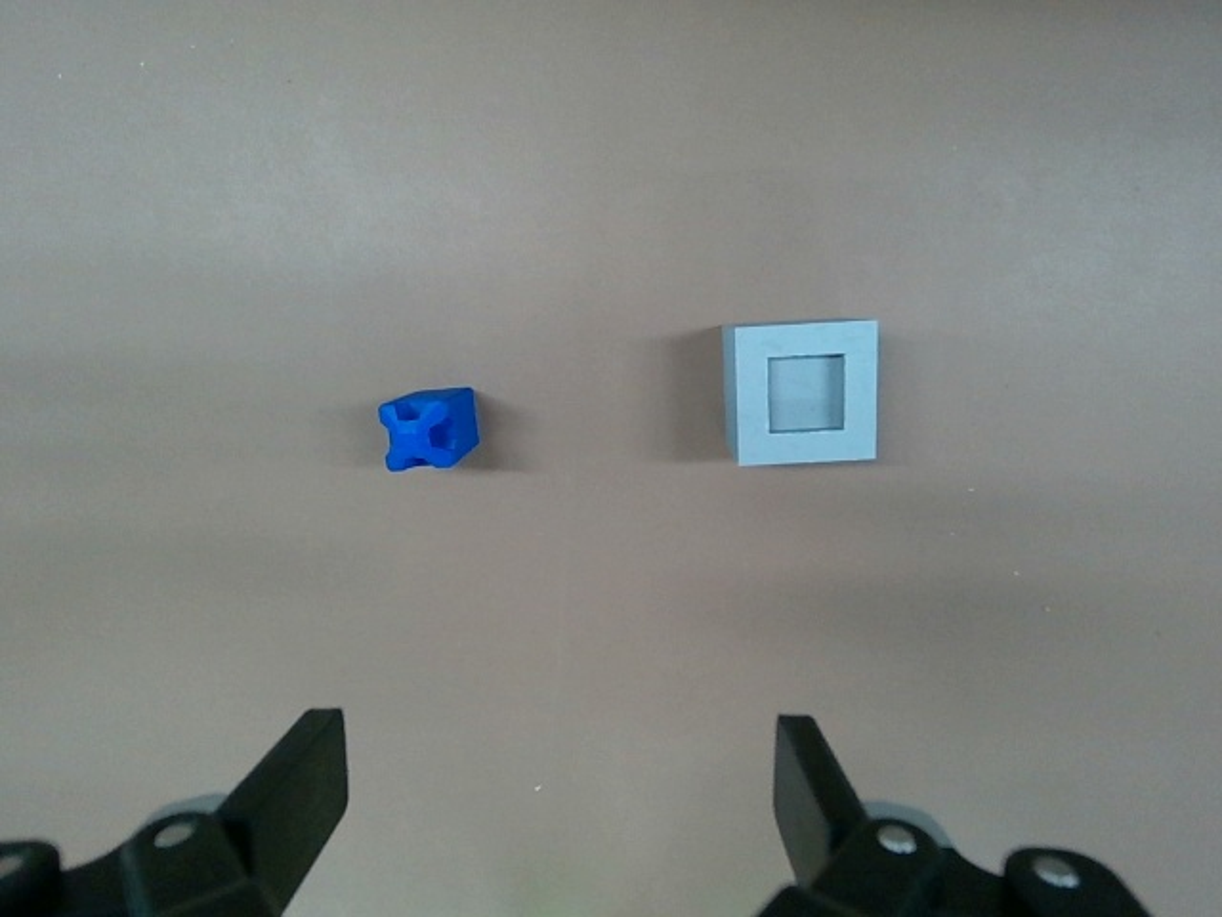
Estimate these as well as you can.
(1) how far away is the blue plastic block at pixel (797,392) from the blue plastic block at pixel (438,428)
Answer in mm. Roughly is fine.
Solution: 238 mm.
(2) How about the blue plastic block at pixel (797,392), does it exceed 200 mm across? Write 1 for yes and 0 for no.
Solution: 0
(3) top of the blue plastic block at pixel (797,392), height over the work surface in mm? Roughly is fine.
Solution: 82 mm.
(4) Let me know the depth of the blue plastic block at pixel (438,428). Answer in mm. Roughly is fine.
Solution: 491 mm.
